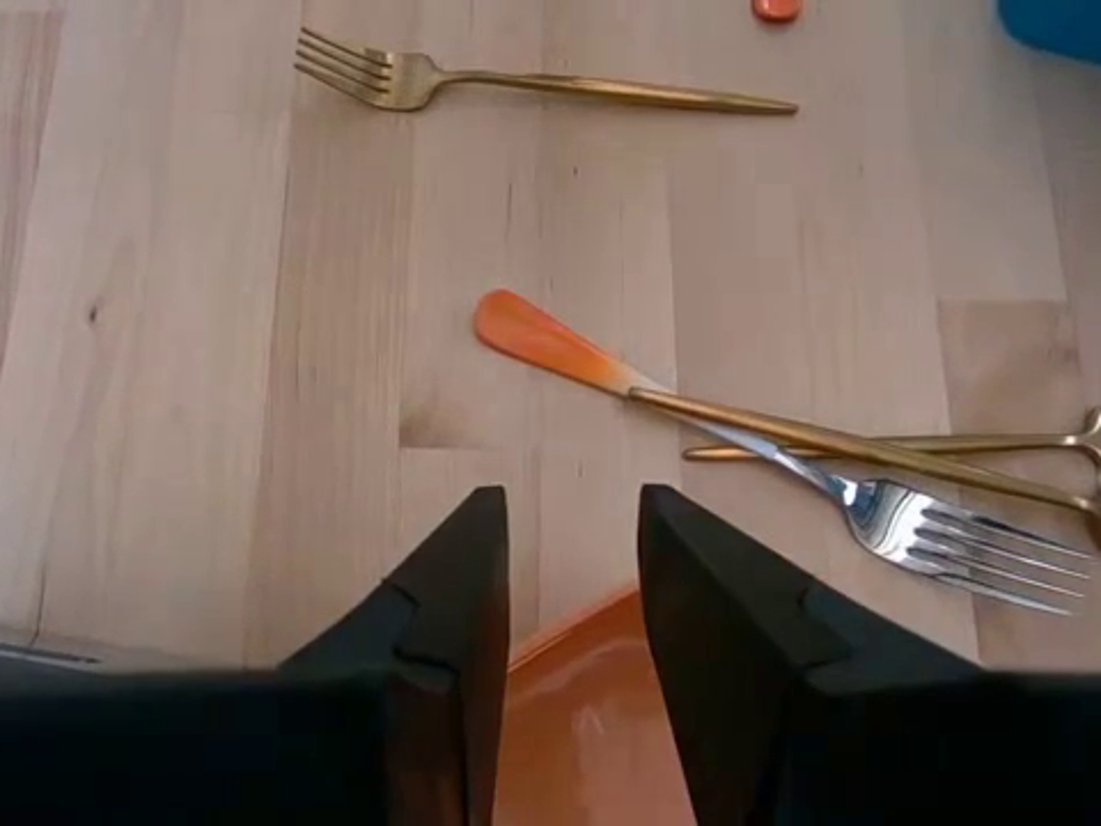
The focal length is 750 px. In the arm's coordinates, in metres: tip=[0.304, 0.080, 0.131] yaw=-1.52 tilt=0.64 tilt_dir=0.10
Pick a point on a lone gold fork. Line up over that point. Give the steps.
Lone gold fork: at (544, 88)
Spot straight below the gripper: (542, 589)
Offset right in the picture ≈ 0.003 m
Offset up in the picture ≈ 0.184 m
Picture right, in the arm's axes = (cos(yaw), sin(yaw)) = (cos(-1.52), sin(-1.52)) = (0.051, -0.999)
Picture up, in the arm's axes = (-sin(yaw), cos(yaw)) = (0.999, 0.051)
Move = offset right * picture right + offset up * picture up = 0.003 * (0.051, -0.999) + 0.184 * (0.999, 0.051) = (0.184, 0.006) m
Goal = tip + move = (0.304, 0.080) + (0.184, 0.006) = (0.488, 0.086) m
Length of the move = sqrt(0.184^2 + 0.006^2) = 0.184 m
Lined up already (within 0.02 m)? 0.184 >= 0.02, so no
